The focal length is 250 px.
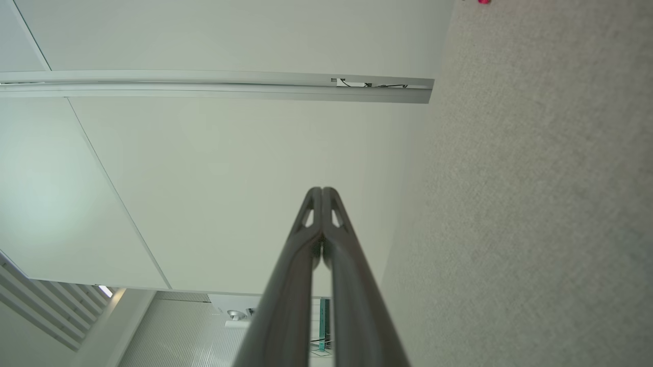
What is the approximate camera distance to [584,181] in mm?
128

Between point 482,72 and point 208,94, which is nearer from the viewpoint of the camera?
point 482,72

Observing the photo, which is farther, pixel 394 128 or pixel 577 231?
pixel 394 128

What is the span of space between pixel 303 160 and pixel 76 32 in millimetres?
657

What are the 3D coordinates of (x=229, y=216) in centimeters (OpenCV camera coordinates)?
(-35.5, 14.1, 92.4)

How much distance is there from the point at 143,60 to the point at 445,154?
2.441 ft

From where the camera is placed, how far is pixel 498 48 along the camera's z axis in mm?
202

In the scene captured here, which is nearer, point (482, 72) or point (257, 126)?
point (482, 72)

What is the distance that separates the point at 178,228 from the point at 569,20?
113.8cm

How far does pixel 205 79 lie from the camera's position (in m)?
0.649

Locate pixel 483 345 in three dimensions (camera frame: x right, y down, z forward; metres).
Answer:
(0.134, 0.141, 0.203)

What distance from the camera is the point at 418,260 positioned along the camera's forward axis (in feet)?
1.164

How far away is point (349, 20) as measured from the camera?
0.559 meters

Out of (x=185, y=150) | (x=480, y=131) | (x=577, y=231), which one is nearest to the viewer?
(x=577, y=231)

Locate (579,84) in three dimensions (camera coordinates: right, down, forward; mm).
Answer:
(141, -52, 131)

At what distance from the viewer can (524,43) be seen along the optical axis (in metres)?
0.172

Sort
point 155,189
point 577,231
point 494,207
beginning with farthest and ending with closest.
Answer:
point 155,189, point 494,207, point 577,231

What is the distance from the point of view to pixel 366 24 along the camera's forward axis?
564 millimetres

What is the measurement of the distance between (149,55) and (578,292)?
84.7 centimetres

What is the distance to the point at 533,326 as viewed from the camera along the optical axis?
0.156 m

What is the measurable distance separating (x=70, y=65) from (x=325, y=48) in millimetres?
680

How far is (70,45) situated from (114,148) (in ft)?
0.988

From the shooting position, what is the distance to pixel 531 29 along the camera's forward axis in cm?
16.6
